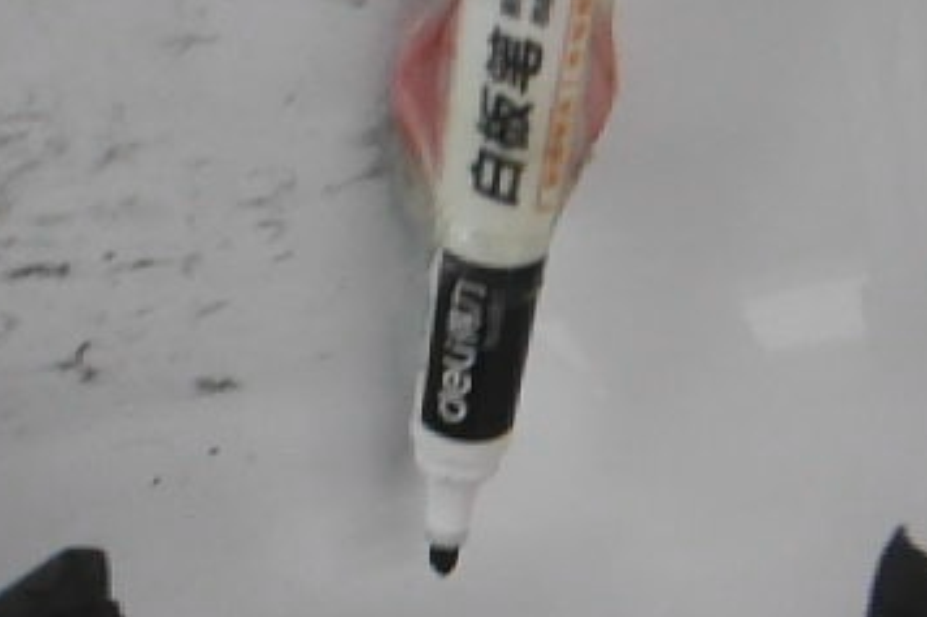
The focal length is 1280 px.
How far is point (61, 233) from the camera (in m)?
0.177
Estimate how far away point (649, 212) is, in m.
0.190
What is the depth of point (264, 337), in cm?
19.2
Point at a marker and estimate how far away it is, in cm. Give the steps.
Location: (503, 82)
Edges: (408, 141), (570, 190)
Span in the image = √((570 - 408)² + (190 - 141)²) = 169 px
Real span ≈ 2.1 cm
Depth = focal length × real span / span in the image = 1280 × 2.1 / 169 = 15.9 cm
